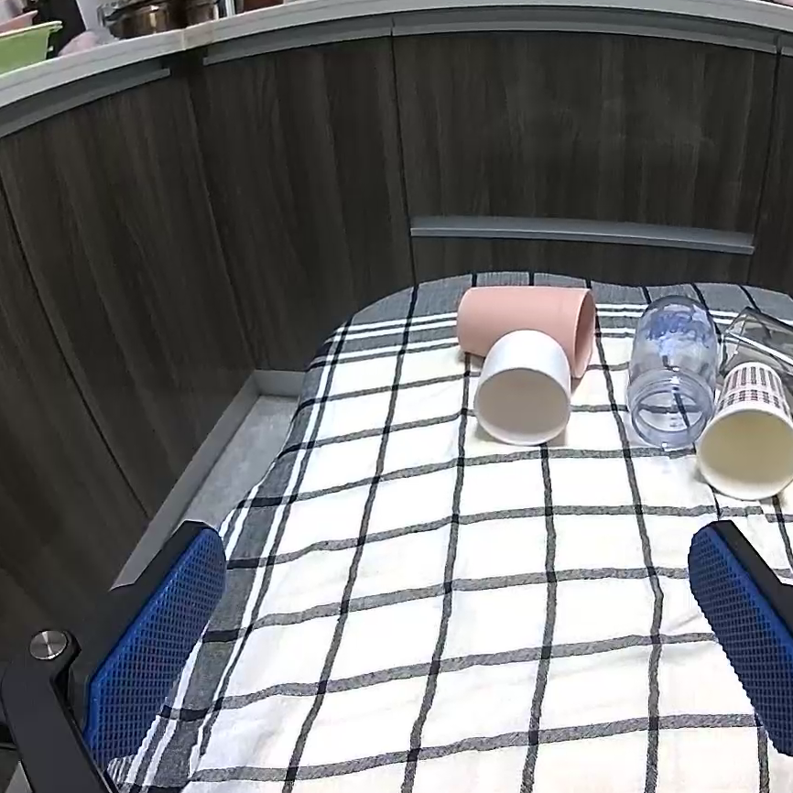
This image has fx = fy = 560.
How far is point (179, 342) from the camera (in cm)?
91.7
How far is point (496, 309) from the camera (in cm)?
45.9
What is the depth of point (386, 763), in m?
0.22
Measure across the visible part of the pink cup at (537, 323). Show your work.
Actual size ≈ 12.2 cm
Edges: (458, 309), (593, 334)
Apparent size = sqrt((593 - 458)^2 + (334 - 309)^2) = 137 px
